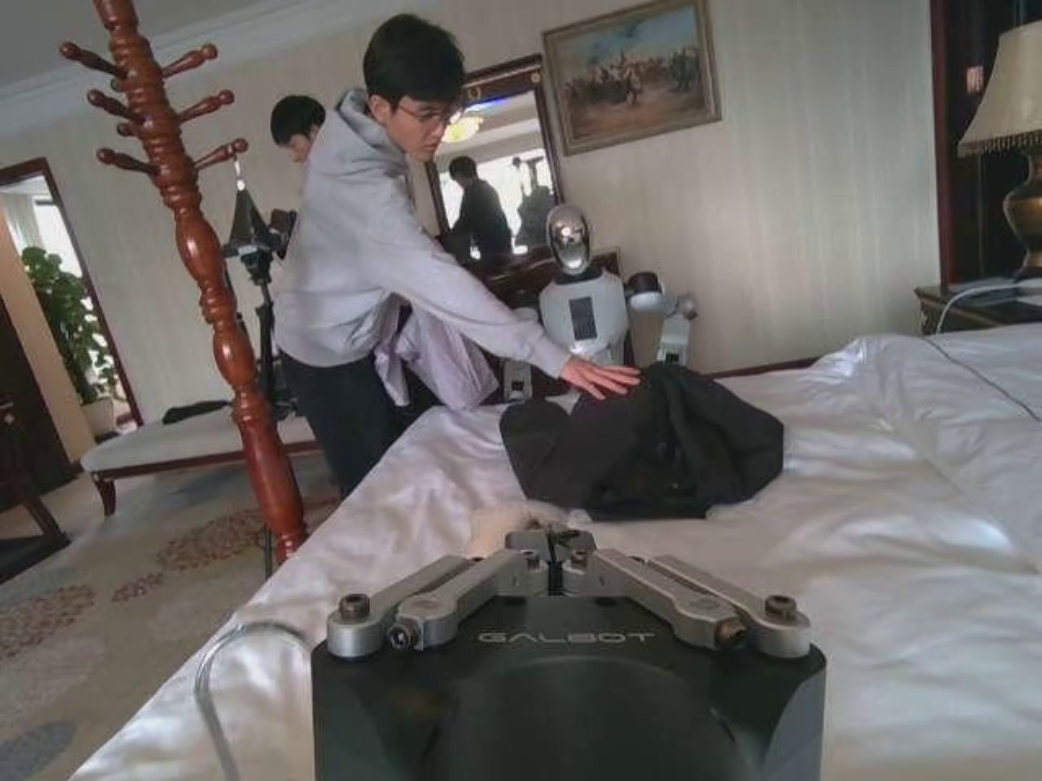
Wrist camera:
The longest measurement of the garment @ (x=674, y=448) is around 1.5 feet.
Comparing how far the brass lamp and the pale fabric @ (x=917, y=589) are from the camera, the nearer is the pale fabric.
